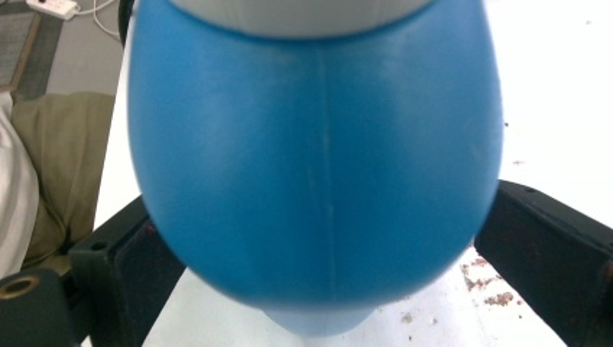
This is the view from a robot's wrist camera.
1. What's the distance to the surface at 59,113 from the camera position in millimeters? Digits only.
355
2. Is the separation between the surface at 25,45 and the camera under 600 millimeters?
no
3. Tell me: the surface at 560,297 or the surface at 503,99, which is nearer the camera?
surface at 560,297
